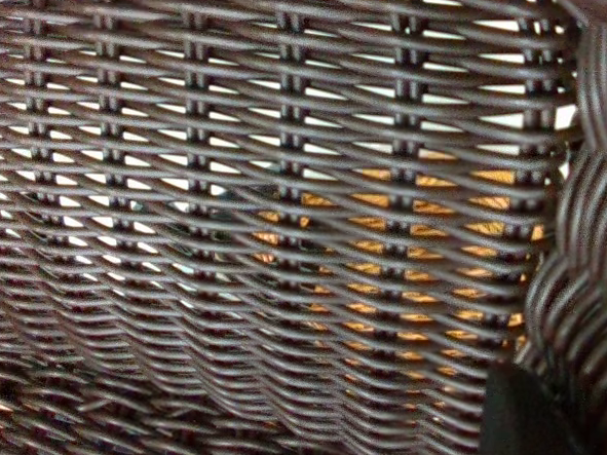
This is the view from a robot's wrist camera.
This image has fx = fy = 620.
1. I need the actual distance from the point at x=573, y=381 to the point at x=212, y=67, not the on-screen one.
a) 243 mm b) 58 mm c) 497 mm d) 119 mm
d
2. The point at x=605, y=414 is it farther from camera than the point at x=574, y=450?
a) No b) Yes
b
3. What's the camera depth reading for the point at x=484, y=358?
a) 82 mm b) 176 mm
b
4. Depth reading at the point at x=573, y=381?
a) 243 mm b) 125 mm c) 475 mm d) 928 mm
b
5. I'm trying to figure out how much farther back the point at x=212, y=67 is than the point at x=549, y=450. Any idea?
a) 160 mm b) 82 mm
b
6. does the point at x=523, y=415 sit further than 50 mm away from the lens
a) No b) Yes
b
